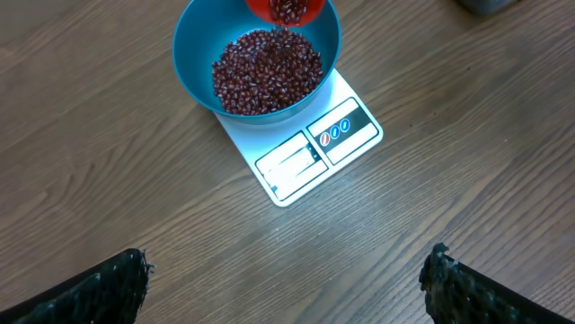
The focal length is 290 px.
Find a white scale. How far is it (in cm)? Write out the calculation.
Location: (296, 149)
Endpoints: (248, 163), (354, 92)
Apparent size = sqrt((354 - 248)^2 + (163 - 92)^2) = 128 px
Actual size ≈ 15.3 cm
Depth = focal length * actual size / apparent size = 290 * 15.3 / 128 = 34.7 cm
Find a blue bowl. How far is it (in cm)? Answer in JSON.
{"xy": [216, 21], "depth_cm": 33.4}
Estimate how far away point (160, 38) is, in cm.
42.3
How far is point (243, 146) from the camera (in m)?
0.348
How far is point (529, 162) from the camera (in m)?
0.332
